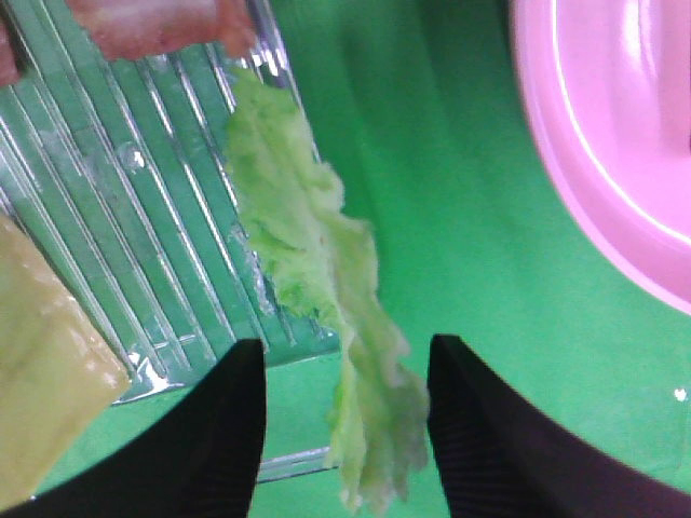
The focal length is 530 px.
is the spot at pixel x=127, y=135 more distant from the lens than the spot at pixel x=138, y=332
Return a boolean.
False
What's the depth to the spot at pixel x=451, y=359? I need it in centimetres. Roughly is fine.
About 10 cm
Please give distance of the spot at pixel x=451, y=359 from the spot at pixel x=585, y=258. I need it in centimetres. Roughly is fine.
About 11 cm
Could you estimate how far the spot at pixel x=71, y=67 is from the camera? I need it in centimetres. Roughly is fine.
About 17 cm
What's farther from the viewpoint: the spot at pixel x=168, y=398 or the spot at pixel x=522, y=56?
The spot at pixel x=168, y=398
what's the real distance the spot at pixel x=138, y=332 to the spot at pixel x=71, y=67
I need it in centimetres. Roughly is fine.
About 10 cm
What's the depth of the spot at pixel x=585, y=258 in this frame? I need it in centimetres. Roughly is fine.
About 19 cm
